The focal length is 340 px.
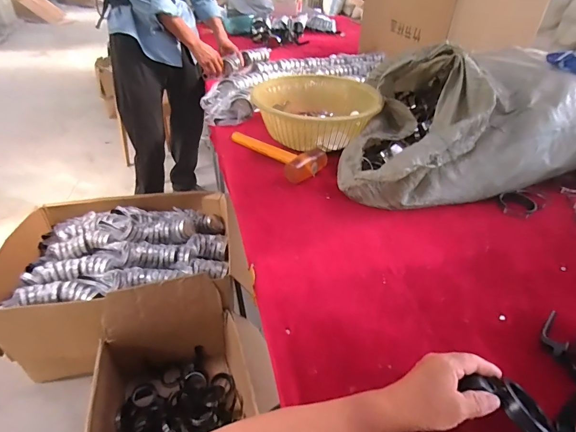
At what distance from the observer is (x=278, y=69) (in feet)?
4.666

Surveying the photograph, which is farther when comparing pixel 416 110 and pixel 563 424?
pixel 416 110

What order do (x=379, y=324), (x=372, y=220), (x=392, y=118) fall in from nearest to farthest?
1. (x=379, y=324)
2. (x=372, y=220)
3. (x=392, y=118)

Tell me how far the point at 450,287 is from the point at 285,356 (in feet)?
1.013

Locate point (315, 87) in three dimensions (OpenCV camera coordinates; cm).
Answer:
(10.0, -45.8, 120.3)

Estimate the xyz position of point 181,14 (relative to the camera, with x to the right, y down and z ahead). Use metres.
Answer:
(-0.446, -0.845, 1.422)

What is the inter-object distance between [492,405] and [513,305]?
0.235 meters

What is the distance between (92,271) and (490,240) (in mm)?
1089

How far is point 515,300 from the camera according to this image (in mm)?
560

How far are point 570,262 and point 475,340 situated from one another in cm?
30.9

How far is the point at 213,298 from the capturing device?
105.0 cm

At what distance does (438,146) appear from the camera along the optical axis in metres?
0.688

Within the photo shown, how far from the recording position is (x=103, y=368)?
0.975 m

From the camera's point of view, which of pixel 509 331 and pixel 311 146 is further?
pixel 311 146

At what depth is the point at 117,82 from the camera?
4.929ft

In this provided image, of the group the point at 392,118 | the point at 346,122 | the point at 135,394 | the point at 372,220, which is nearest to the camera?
the point at 372,220

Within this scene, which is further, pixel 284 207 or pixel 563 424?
pixel 284 207

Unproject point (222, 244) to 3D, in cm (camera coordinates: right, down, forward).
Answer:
(-22.3, 9.6, 117.6)

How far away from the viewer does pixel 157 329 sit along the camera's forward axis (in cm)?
106.8

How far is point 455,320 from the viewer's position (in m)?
0.530

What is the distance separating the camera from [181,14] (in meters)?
1.422

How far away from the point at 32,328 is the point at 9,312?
103 mm

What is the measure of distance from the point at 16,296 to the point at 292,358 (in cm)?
92.3
